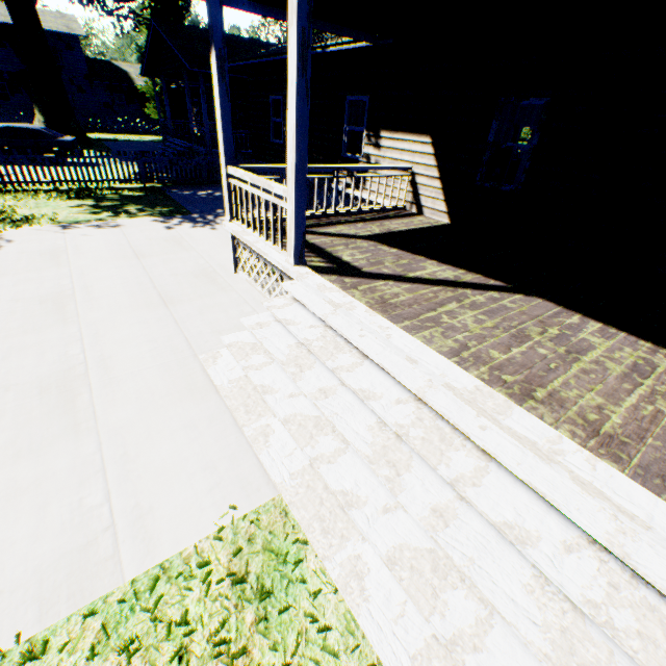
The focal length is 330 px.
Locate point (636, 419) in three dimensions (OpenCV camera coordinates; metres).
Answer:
(2.57, 0.74, 2.82)

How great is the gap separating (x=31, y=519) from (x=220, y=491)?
1467mm

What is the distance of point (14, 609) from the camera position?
2.24 meters

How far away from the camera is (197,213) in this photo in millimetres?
10922

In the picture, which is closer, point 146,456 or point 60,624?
point 60,624

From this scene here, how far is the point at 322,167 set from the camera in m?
7.20

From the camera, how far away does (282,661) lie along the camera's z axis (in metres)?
2.13

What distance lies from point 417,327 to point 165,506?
3049mm

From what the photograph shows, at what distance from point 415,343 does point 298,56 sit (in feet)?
11.0

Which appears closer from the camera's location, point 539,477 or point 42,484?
point 539,477

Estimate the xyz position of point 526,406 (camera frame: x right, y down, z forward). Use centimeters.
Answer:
(166, 63, 286)

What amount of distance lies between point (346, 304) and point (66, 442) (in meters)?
3.26

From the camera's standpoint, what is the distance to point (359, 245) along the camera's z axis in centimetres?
626

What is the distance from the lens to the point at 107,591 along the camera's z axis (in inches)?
92.9

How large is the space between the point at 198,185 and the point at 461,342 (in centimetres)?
1502

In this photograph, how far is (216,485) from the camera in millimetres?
3088

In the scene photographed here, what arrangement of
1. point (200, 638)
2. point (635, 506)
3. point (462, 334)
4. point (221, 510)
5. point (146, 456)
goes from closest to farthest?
point (635, 506) → point (200, 638) → point (221, 510) → point (146, 456) → point (462, 334)

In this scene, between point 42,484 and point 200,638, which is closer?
point 200,638

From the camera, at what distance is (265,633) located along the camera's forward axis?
2.20 metres

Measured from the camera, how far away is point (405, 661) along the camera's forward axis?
2041 millimetres

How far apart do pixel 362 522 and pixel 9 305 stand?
6464mm

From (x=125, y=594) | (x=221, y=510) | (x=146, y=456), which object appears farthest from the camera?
(x=146, y=456)

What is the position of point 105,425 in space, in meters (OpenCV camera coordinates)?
(-2.43, 0.99, 3.56)
